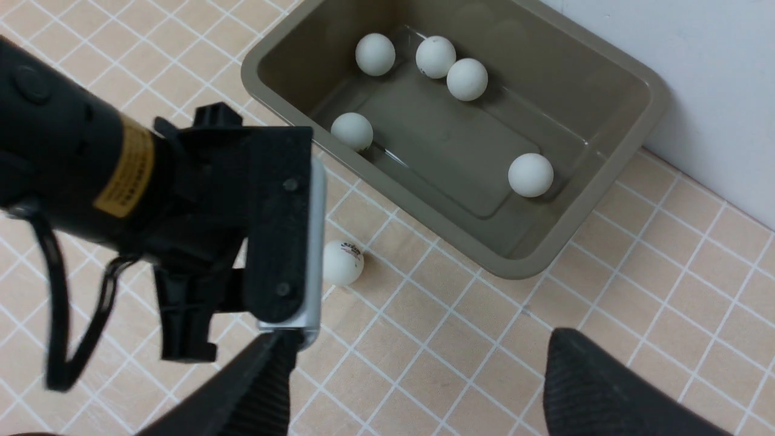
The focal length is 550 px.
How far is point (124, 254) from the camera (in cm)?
22.1
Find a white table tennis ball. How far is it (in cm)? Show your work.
Pixel: (342, 255)
Edges: (342, 285), (344, 241)
Apparent size = √((344 - 342)² + (285 - 241)²) = 44 px
True size ≈ 3.8 cm
Depth = focal length · true size / apparent size = 550 · 3.8 / 44 = 47.5 cm
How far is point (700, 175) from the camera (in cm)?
52.9
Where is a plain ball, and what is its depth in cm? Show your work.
Pixel: (375, 50)
Edges: (375, 33), (375, 75)
Apparent size = 75 - 33 = 42 px
True size ≈ 4.1 cm
Depth = focal length · true size / apparent size = 550 · 4.1 / 42 = 53.7 cm
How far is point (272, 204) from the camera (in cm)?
23.6
